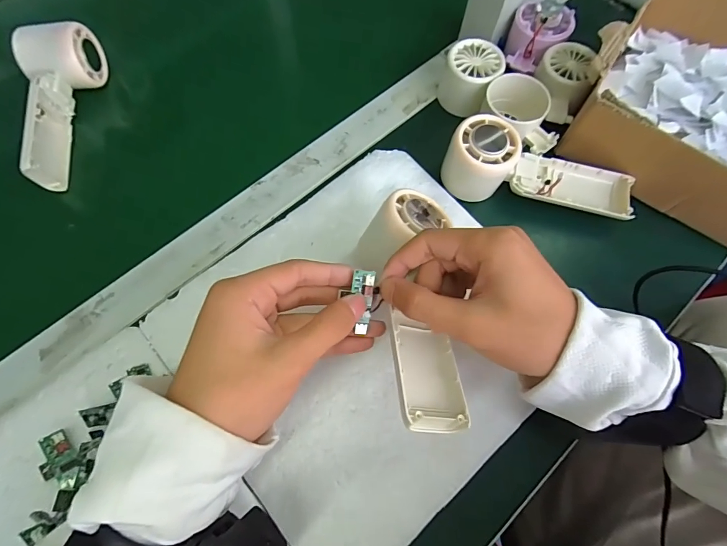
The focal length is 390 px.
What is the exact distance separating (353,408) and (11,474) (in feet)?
0.77

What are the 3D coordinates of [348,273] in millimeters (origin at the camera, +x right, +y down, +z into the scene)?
(-10, 0, 246)

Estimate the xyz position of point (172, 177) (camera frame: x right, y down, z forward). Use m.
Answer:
(-0.396, -0.198, 0.805)

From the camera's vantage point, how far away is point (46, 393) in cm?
28.4

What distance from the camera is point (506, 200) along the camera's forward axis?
361 millimetres

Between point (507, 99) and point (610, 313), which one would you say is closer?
point (610, 313)

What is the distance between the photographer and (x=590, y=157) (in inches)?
13.83

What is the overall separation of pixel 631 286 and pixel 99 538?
1.529 ft

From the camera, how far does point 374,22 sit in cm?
82.5

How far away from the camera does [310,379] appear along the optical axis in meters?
0.29

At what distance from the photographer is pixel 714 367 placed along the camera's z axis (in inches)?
8.21

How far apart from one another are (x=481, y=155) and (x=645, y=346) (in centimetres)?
18.0

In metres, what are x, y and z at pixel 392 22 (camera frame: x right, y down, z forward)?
(0.062, -0.535, 0.829)

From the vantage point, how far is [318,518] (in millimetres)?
263

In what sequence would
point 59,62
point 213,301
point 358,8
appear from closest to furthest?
point 213,301 → point 59,62 → point 358,8

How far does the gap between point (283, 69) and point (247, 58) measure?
7.6 centimetres

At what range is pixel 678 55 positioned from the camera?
375 millimetres

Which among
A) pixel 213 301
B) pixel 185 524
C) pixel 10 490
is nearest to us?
pixel 185 524

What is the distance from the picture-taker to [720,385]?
0.20 m

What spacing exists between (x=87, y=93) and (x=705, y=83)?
23.25 inches

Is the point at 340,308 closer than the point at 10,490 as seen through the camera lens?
Yes

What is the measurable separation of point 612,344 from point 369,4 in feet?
2.78

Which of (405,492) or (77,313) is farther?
(77,313)
